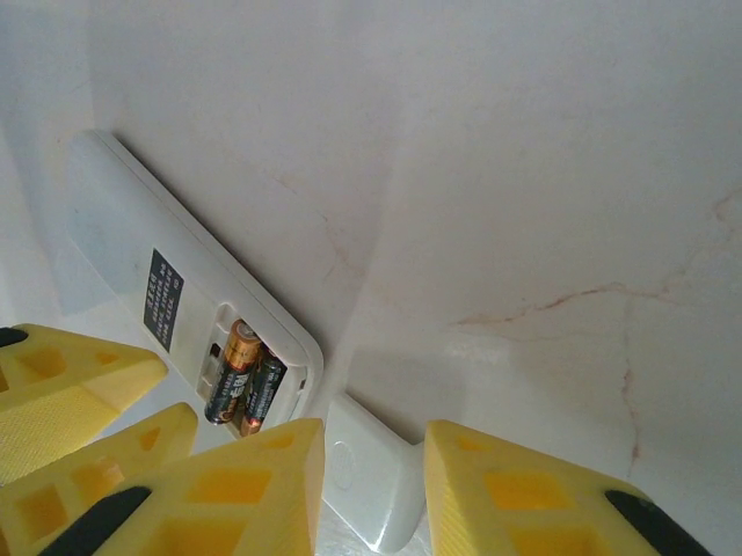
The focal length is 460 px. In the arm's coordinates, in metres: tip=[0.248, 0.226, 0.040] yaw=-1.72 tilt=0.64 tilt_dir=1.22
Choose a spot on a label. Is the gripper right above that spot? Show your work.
Label: at (166, 283)
Spot straight below the gripper: (442, 378)
Error right in the image ≈ -0.093 m
Error up in the image ≈ 0.010 m
Image right, in the arm's axes = (cos(yaw), sin(yaw)) = (cos(-1.72), sin(-1.72)) = (-0.149, -0.989)
Image up, in the arm's axes = (-sin(yaw), cos(yaw)) = (0.989, -0.149)
Move = error right × image right + error up × image up = -0.093 × (-0.149, -0.989) + 0.010 × (0.989, -0.149) = (0.024, 0.090) m
Goal = tip + move = (0.248, 0.226) + (0.024, 0.090) = (0.272, 0.316) m
Distance to move = √(0.024² + 0.090²) = 0.093 m
Lined up (within 0.02 m)? 0.093 ≥ 0.02, so no
